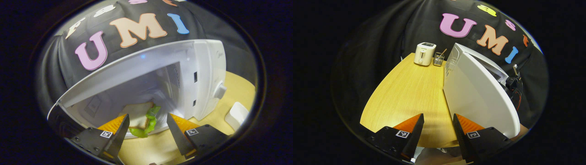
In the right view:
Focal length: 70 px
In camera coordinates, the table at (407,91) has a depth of 13 in.
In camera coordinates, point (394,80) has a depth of 13 in.
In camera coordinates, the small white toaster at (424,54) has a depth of 18 in.
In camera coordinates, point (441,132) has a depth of 9 in.
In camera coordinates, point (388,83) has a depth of 12 in.
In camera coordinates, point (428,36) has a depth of 22 in.
